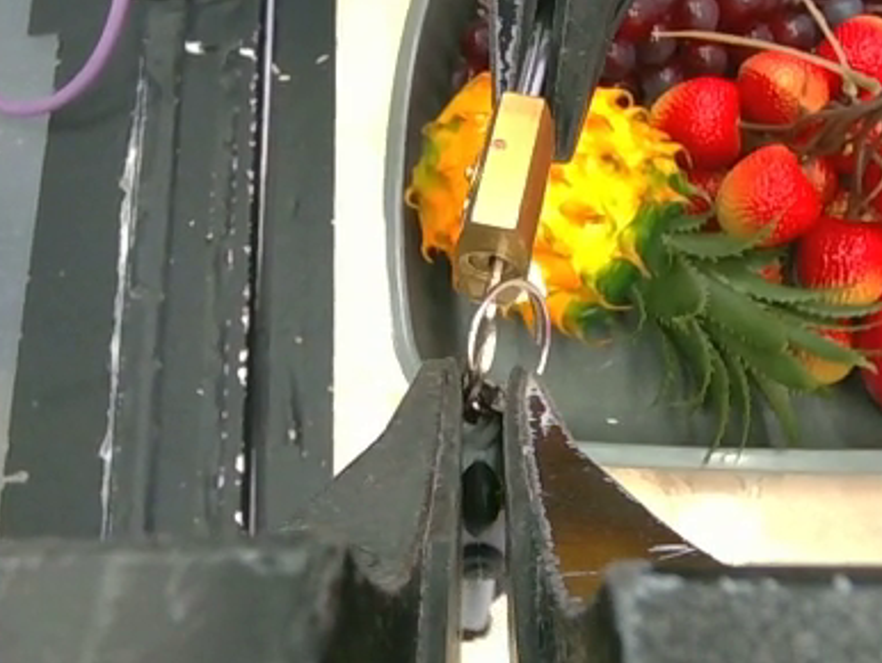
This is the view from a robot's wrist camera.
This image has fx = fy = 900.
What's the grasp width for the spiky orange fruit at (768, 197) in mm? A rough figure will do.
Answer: 37mm.
